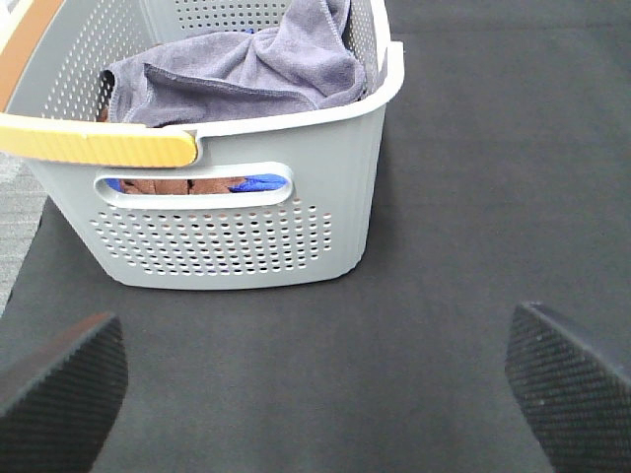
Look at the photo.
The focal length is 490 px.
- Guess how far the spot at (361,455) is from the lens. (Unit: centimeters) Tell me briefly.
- Along the camera's viewing axis, the spot at (361,455) is 33.4 centimeters out.
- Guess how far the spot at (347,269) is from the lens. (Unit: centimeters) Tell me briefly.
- Along the camera's viewing axis, the spot at (347,269) is 41.7 centimeters out.
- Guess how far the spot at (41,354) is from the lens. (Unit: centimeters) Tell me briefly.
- Along the camera's viewing axis, the spot at (41,354) is 9.5 centimeters out.
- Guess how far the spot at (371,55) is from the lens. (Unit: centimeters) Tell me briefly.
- Along the camera's viewing axis, the spot at (371,55) is 40.1 centimeters out.
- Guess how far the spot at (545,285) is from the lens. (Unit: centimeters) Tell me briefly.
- Along the camera's viewing axis, the spot at (545,285) is 41.2 centimeters out.
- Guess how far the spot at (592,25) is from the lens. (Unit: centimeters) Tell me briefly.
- Along the camera's viewing axis, the spot at (592,25) is 67.1 centimeters out.
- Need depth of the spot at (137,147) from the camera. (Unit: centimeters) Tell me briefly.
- From the viewpoint of this photo, the spot at (137,147) is 26.6 centimeters away.
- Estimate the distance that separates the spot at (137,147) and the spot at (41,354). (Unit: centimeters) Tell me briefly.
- The spot at (137,147) and the spot at (41,354) sit about 18.8 centimeters from each other.
